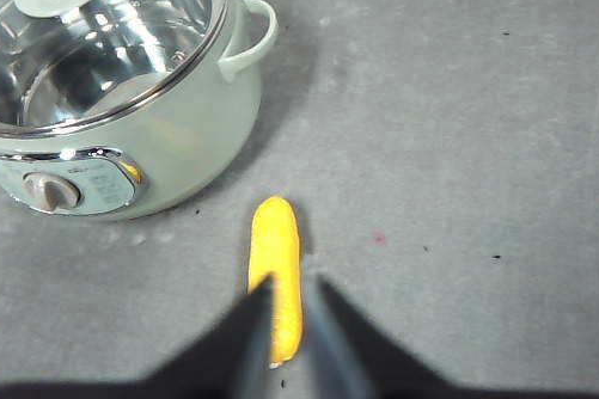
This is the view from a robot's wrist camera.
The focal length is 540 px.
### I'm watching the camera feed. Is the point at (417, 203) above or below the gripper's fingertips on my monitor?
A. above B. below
A.

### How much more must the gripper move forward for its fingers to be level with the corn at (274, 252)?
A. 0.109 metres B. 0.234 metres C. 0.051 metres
B.

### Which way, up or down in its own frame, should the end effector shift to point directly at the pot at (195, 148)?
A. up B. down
B.

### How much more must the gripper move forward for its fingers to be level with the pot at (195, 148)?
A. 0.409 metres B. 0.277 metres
B.

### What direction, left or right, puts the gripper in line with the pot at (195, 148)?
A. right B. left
B.

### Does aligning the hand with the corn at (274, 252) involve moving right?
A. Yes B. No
B.

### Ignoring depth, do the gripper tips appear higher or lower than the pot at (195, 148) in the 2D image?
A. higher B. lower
B.

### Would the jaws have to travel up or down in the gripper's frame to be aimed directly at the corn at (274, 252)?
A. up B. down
B.

